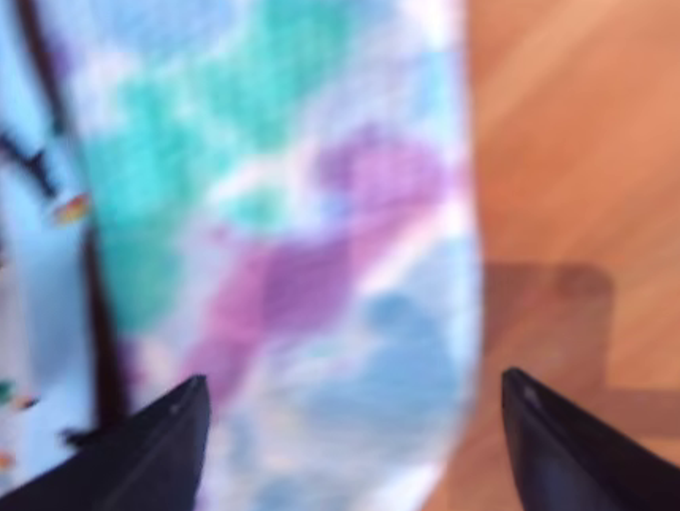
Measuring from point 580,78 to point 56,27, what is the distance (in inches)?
3.72

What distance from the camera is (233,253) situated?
14.5 centimetres

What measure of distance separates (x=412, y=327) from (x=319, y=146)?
4.2cm

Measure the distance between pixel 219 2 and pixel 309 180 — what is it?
0.117ft

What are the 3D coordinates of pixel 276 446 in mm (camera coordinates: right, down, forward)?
(-14, 44, 165)

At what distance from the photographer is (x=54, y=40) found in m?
0.131

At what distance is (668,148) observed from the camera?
0.128m

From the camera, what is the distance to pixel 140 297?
0.498ft

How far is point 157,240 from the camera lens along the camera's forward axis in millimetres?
146

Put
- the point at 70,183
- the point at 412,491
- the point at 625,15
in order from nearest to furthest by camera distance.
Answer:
the point at 625,15, the point at 70,183, the point at 412,491

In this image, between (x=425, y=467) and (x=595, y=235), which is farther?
(x=425, y=467)

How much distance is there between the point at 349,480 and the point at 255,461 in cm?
2.2

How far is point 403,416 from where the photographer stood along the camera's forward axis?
0.517ft

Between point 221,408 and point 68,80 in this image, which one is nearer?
point 68,80

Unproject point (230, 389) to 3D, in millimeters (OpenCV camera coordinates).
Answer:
(-24, 30, 159)

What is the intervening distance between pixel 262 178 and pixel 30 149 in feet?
0.150

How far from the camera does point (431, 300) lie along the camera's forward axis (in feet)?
0.473

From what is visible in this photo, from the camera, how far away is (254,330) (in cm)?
15.2

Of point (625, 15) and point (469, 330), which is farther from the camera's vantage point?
point (469, 330)

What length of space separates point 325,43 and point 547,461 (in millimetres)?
78

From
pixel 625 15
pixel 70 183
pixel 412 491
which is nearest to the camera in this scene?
pixel 625 15

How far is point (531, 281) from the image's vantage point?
14.2 cm

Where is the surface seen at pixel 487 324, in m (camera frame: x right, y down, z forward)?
(0.030, 0.014, 0.147)
